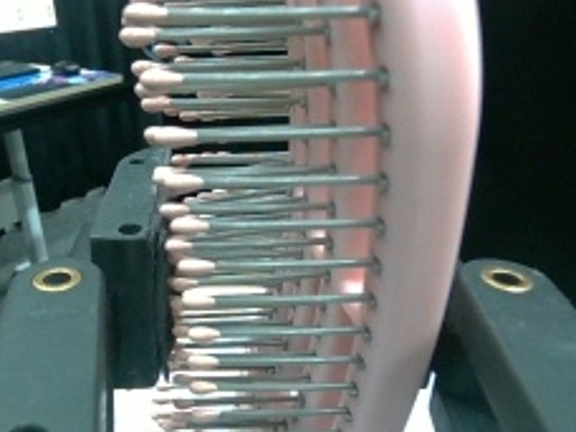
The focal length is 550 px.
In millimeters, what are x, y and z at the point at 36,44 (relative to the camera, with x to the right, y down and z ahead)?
(-892, -611, 1844)

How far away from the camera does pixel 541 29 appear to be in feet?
3.469

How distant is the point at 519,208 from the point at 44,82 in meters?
1.139

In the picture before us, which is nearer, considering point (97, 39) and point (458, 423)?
point (458, 423)

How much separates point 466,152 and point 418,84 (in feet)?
0.034

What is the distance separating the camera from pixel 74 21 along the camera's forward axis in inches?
81.55

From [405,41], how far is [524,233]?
1.222m

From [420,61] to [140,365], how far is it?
6.0 cm

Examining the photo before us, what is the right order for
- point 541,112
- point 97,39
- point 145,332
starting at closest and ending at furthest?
point 145,332, point 541,112, point 97,39

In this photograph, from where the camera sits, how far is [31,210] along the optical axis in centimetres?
168.0

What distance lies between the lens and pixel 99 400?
2.20 inches

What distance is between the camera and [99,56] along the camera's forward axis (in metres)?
2.199

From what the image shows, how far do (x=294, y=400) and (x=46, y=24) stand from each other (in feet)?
5.929

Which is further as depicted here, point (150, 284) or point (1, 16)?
point (1, 16)

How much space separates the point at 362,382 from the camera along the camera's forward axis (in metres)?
0.082

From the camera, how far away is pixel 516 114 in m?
1.122

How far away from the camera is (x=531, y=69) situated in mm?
1085

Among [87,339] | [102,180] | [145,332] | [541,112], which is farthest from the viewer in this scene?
[102,180]

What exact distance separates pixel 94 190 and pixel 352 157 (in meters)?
2.515

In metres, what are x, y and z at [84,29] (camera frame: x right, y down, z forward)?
(-0.818, -0.753, 2.113)

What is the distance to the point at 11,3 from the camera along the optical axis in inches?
59.02

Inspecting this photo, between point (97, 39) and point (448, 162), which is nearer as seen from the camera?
point (448, 162)

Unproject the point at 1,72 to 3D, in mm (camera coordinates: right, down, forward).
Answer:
(-774, -390, 1391)
